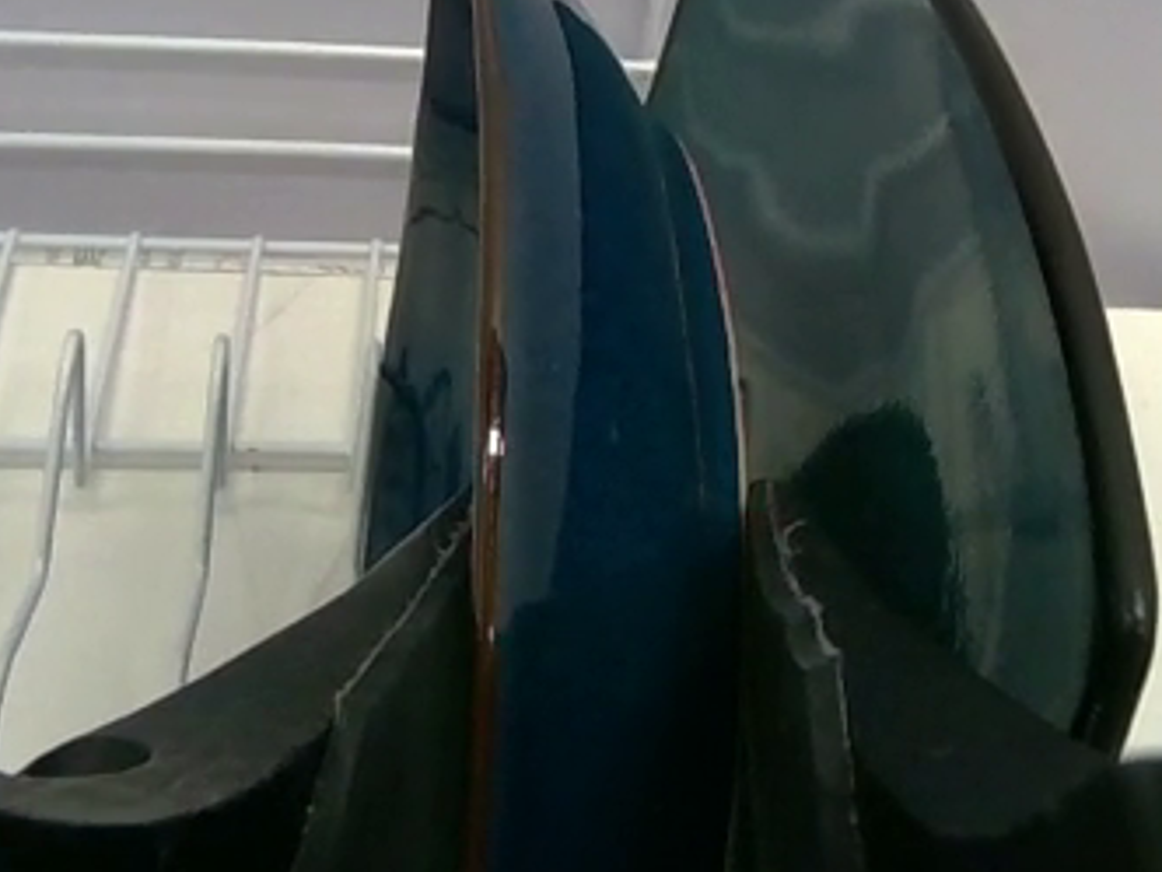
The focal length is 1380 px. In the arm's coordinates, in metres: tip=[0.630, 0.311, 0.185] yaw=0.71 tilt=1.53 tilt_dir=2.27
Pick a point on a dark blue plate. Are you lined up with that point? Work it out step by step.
Dark blue plate: pixel (554, 376)
Spot straight below the gripper: (625, 516)
Gap right in the picture: about -0.009 m
Gap up in the picture: about -0.006 m, ignoring height (the point only appears above the landing spot because of the viewpoint)
Picture right, in the arm's axes = (cos(yaw), sin(yaw)) = (cos(0.71), sin(0.71)) = (0.758, 0.652)
Picture up, in the arm's axes = (-sin(yaw), cos(yaw)) = (-0.652, 0.758)
Move = gap right * picture right + gap up * picture up = -0.009 * (0.758, 0.652) + (-0.006) * (-0.652, 0.758) = (-0.003, -0.010) m
Target = tip + move = (0.630, 0.311) + (-0.003, -0.010) = (0.627, 0.301) m
Length of the move = sqrt((-0.003)^2 + (-0.010)^2) = 0.010 m
Lined up (within 0.02 m)? 0.010 < 0.02, so yes
